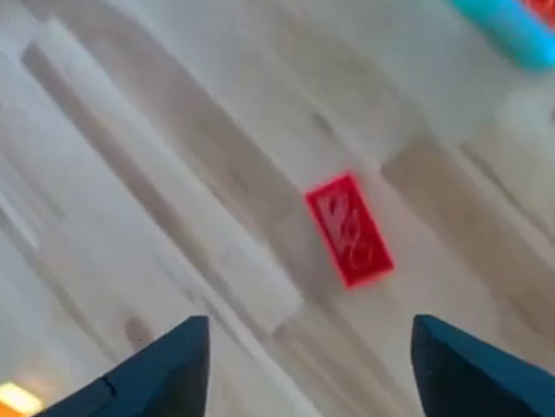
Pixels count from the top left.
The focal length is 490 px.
- If the small yellow block at pixel 14,405 were pushed to the right in the image, would it end up nearer the photo's centre? Format: JSON
- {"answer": "yes"}
- To measure how far the small yellow block at pixel 14,405 is from the gripper, holding the tape's zero end at the small yellow block at pixel 14,405, which way would the tape run as seen from the camera, left or right? Format: JSON
- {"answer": "right"}
